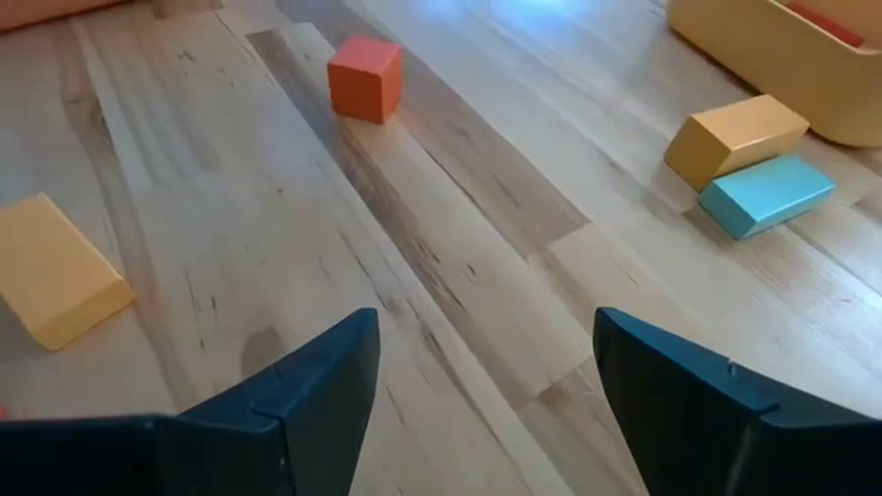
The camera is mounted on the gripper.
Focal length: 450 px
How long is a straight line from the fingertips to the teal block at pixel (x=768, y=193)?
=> 18.2 centimeters.
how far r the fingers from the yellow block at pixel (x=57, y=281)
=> 15.2 centimeters.
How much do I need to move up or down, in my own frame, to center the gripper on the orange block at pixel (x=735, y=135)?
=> Up by 3.2 centimeters.
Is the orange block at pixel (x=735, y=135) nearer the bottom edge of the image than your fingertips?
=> No.
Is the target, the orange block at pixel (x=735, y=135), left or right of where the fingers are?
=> Right.
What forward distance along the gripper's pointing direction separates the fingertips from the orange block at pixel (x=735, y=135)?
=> 12.8 centimeters.
